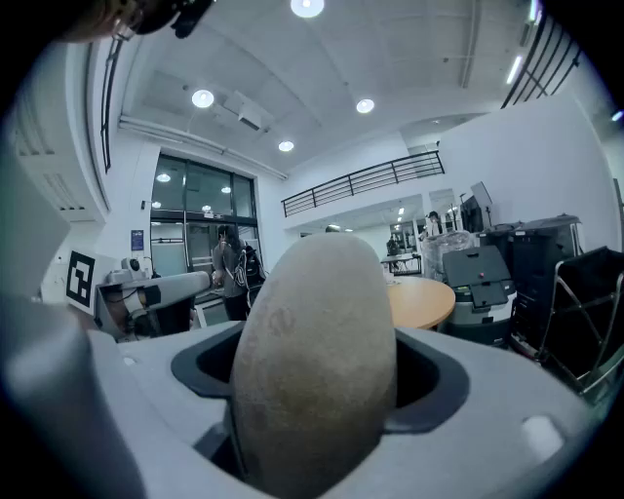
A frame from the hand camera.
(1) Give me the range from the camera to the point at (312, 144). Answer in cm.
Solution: 498.9
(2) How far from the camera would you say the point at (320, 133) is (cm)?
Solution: 457.1
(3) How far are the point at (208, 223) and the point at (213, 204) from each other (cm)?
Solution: 71.6
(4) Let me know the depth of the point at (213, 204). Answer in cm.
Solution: 394.2
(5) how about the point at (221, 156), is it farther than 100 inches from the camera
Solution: yes
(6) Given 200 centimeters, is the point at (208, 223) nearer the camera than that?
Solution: no
